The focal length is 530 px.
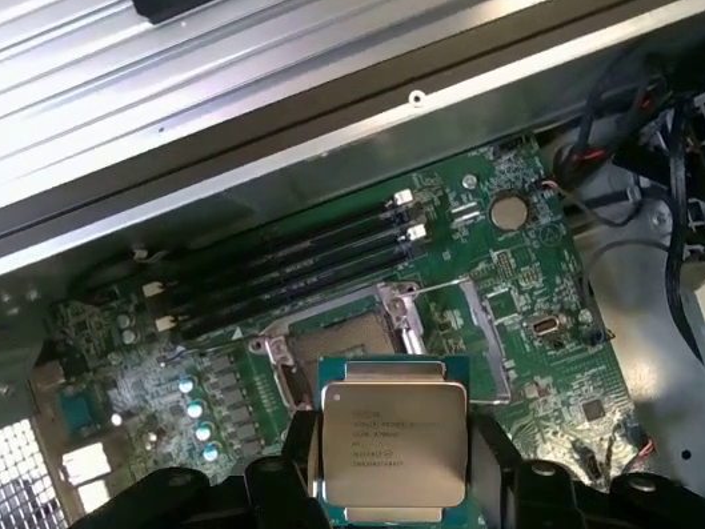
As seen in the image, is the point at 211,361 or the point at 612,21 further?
the point at 211,361

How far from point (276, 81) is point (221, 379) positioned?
0.599ft

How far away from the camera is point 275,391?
298 mm

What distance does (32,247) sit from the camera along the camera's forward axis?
0.151m

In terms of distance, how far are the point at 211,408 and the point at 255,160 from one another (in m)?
0.196

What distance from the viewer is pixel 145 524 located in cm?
8.4

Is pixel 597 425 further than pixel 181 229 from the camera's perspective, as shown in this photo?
Yes

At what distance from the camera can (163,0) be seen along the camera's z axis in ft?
1.054

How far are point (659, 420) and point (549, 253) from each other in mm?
121

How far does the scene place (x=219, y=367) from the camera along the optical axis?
296mm

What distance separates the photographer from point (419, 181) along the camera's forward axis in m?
0.300

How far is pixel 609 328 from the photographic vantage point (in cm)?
30.7

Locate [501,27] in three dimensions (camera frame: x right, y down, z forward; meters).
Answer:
(0.042, -0.066, 0.147)

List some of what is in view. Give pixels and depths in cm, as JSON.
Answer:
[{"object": "small flat silvery square cpu", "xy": [392, 451], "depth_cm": 13.5}]

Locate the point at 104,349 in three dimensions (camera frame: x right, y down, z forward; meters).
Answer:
(-0.146, 0.050, 0.305)

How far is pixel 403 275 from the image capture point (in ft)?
0.979

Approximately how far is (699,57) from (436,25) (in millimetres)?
143

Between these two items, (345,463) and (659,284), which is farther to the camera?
(659,284)
